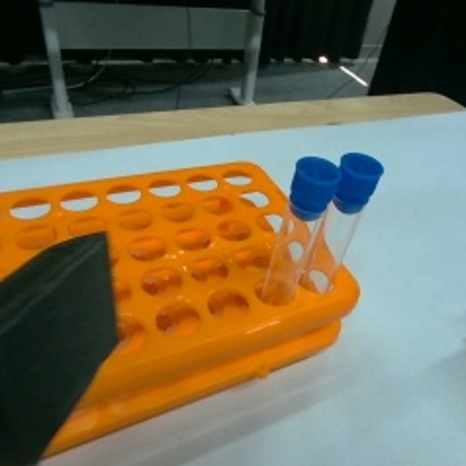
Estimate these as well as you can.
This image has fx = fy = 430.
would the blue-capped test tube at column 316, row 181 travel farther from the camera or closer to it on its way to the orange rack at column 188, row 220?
farther
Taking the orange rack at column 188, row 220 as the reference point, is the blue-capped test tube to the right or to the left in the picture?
right
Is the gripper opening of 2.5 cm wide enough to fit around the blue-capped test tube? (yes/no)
yes
